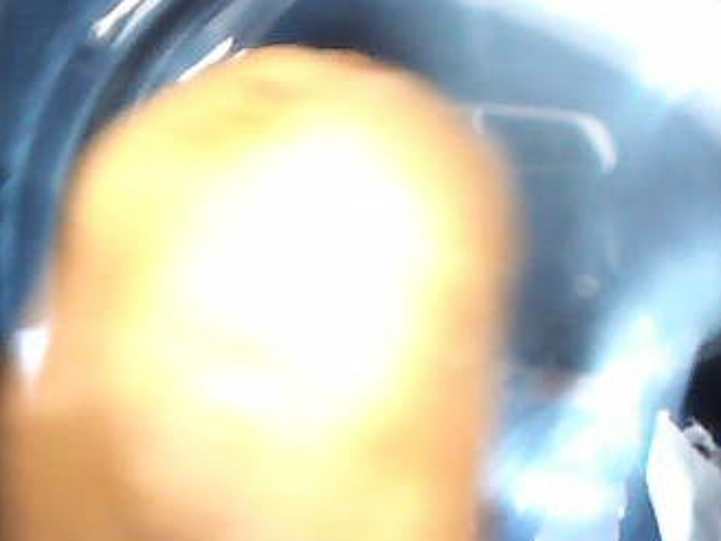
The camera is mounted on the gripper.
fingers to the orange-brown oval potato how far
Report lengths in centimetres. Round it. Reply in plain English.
Measured at the fingertips, my distance to the orange-brown oval potato is 3 cm.

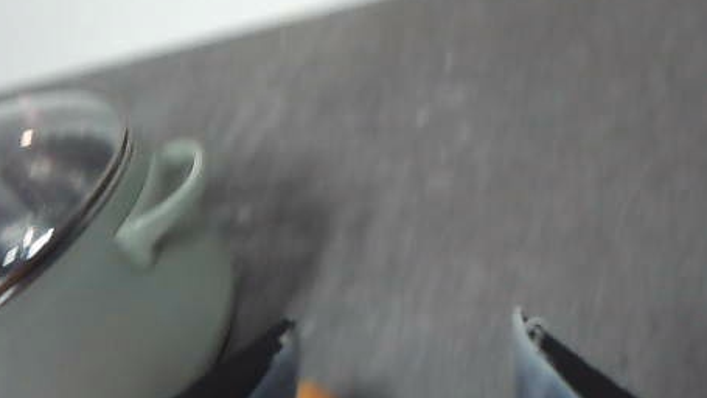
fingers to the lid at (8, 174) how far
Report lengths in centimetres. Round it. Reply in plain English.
Measured at the fingertips, my distance to the lid at (8, 174) is 40 cm.

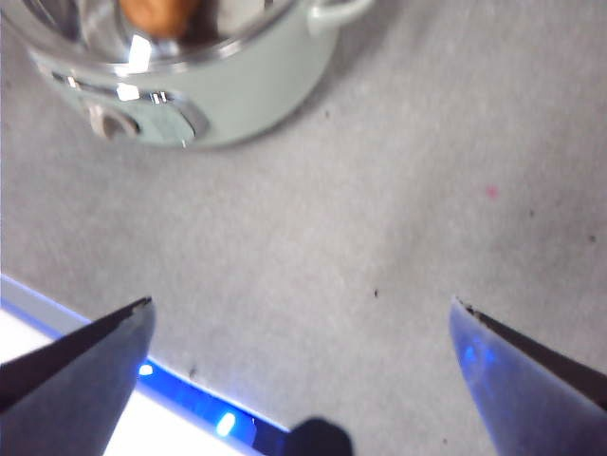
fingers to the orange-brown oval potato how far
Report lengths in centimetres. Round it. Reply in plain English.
Measured at the fingertips, my distance to the orange-brown oval potato is 28 cm.

